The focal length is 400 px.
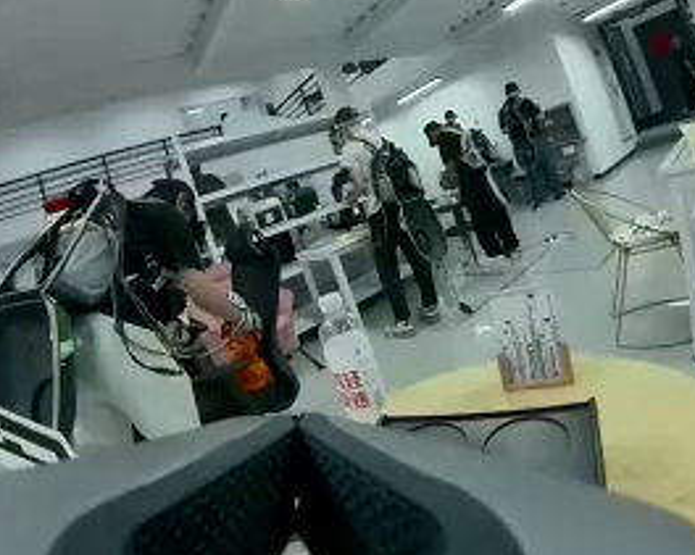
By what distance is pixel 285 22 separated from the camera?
3.27 metres

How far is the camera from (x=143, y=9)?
7.480ft

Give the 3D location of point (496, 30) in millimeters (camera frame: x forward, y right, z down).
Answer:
(4345, 1958, -3071)

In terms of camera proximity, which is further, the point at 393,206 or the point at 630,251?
the point at 393,206

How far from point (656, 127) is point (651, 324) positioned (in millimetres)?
4237

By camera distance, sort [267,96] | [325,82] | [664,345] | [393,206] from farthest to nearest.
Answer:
[267,96], [325,82], [393,206], [664,345]

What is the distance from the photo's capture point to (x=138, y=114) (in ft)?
15.94

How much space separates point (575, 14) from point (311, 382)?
5.42 metres

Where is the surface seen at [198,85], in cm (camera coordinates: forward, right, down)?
(332.9, -140.4, -181.4)

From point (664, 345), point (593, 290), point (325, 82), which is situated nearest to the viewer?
point (664, 345)

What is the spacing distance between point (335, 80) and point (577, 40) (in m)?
3.22

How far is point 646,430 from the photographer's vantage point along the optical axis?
39.2cm

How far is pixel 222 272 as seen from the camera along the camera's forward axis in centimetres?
276.8

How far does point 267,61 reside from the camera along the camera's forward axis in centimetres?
360.2

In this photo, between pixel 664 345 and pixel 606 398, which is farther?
pixel 664 345

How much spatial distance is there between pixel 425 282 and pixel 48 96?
3.44 metres

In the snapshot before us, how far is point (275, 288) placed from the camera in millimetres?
1605

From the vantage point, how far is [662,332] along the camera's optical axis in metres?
1.65

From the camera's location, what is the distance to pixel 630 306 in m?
1.98

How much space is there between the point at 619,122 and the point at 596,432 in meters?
5.76

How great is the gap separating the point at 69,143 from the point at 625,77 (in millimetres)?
7994

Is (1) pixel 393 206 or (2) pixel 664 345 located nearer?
(2) pixel 664 345

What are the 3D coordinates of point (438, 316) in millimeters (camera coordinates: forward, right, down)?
(2938, 670, 297)
